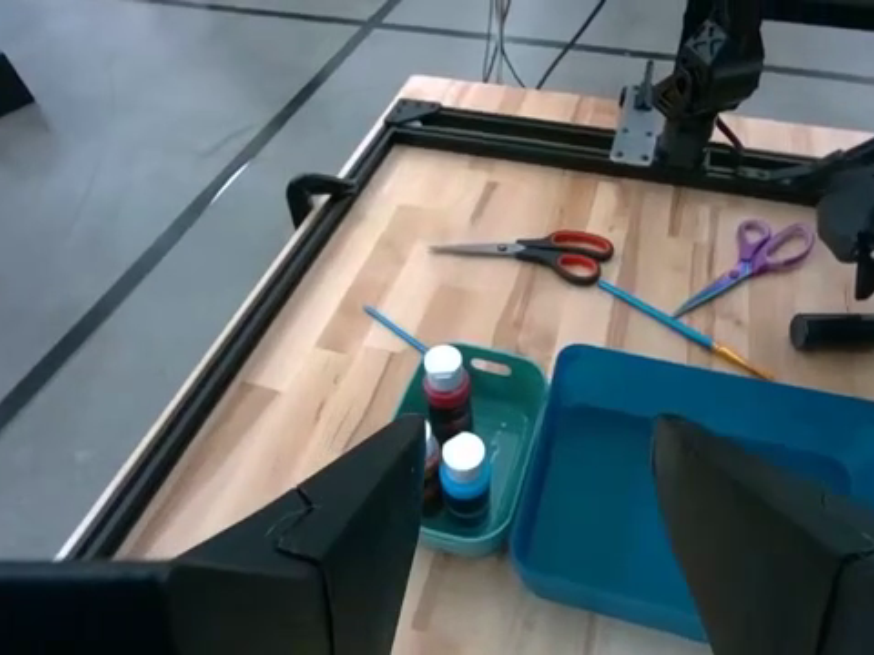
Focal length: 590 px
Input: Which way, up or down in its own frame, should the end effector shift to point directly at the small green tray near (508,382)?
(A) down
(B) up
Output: A
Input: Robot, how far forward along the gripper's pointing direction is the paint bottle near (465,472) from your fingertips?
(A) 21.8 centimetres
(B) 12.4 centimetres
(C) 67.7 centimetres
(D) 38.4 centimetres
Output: A
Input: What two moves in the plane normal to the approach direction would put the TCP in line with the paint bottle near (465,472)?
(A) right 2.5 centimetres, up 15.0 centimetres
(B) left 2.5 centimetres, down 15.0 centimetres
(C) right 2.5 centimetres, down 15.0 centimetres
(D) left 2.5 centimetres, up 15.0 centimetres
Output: B
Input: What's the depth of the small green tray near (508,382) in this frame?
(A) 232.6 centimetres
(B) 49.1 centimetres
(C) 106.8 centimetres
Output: B
